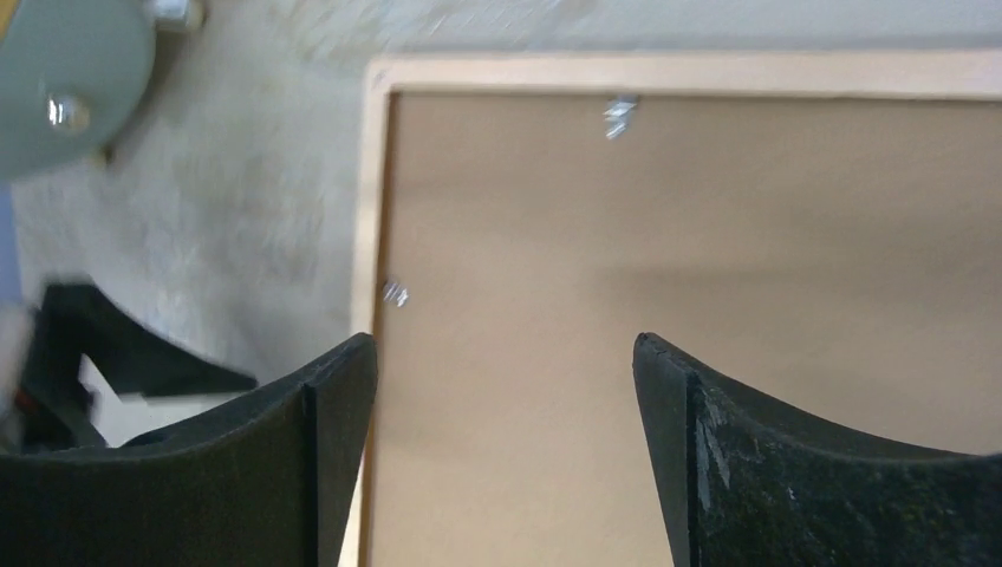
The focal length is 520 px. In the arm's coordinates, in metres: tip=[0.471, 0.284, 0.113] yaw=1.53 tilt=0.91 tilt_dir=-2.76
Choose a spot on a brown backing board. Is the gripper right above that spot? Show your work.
Brown backing board: pixel (770, 230)
Spot straight below the gripper: (609, 307)
Error right in the image ~ 0.066 m
Error up in the image ~ 0.035 m
Image right, in the arm's axes = (cos(yaw), sin(yaw)) = (cos(1.53), sin(1.53)) = (0.041, 0.999)
Image up, in the arm's axes = (-sin(yaw), cos(yaw)) = (-0.999, 0.041)
Move = error right * image right + error up * image up = 0.066 * (0.041, 0.999) + 0.035 * (-0.999, 0.041) = (-0.032, 0.067) m
Goal = tip + move = (0.471, 0.284) + (-0.032, 0.067) = (0.439, 0.351) m
Distance to move = sqrt((-0.032)**2 + 0.067**2) = 0.074 m
Lined up (within 0.02 m)? 0.074 >= 0.02, so no
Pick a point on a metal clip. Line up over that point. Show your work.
Metal clip: pixel (620, 109)
Spot straight below the gripper: (609, 307)
Error right in the image ~ 0.006 m
Error up in the image ~ 0.087 m
Image right, in the arm's axes = (cos(yaw), sin(yaw)) = (cos(1.53), sin(1.53)) = (0.041, 0.999)
Image up, in the arm's axes = (-sin(yaw), cos(yaw)) = (-0.999, 0.041)
Move = error right * image right + error up * image up = 0.006 * (0.041, 0.999) + 0.087 * (-0.999, 0.041) = (-0.087, 0.010) m
Goal = tip + move = (0.471, 0.284) + (-0.087, 0.010) = (0.384, 0.294) m
Distance to move = sqrt((-0.087)**2 + 0.010**2) = 0.088 m
Lined up before moving (within 0.02 m)? 0.088 >= 0.02, so no
